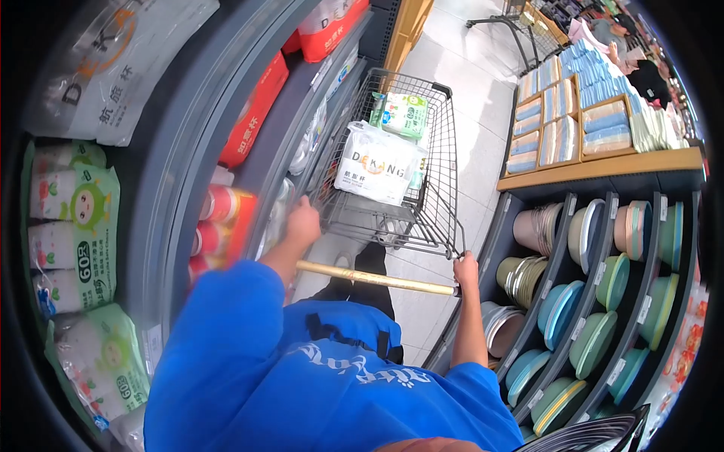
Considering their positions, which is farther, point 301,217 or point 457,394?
point 301,217

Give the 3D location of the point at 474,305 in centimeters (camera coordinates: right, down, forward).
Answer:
(29.2, 18.1, 52.1)

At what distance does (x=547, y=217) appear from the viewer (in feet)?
3.619

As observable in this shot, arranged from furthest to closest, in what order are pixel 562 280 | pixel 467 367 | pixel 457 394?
pixel 562 280 > pixel 467 367 > pixel 457 394

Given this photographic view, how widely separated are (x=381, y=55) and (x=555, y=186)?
3.996 feet

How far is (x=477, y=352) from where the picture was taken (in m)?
0.428

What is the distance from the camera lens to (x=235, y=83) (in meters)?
0.204

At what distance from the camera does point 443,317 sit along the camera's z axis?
170.9 centimetres

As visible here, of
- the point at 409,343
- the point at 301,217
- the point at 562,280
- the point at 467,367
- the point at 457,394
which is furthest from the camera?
the point at 409,343

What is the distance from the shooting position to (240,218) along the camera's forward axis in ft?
1.588

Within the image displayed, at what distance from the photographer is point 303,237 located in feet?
1.892

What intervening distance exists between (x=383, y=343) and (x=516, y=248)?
1566 mm

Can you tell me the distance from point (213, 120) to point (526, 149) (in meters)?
1.854

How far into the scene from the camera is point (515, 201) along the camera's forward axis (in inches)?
57.24

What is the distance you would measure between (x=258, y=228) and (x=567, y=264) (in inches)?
57.87

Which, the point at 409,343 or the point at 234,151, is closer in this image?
the point at 234,151

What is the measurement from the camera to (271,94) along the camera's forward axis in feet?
1.495

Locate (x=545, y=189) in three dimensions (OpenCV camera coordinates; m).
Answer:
(1.183, -0.290, 1.113)

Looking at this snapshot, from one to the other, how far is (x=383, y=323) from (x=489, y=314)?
1.119m

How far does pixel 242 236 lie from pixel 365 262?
3.149 ft

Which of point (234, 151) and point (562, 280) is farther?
point (562, 280)

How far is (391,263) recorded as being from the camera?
5.377 feet

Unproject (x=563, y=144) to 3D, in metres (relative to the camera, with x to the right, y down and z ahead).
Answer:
(1.212, -0.541, 0.901)
